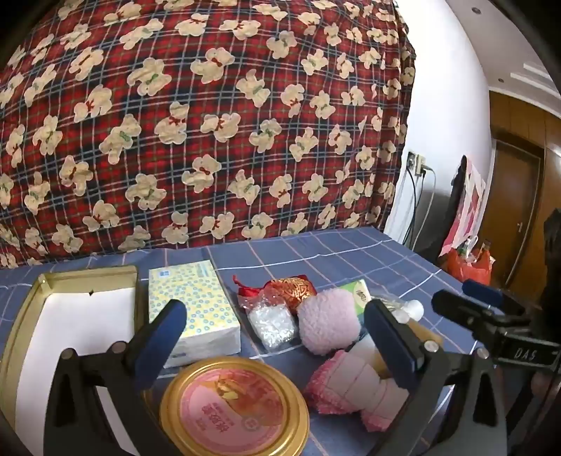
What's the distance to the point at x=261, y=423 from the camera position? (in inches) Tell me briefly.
Its depth is about 4.3 inches.

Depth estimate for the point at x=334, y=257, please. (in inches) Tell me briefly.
18.1 inches.

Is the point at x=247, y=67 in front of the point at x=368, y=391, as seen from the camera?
No

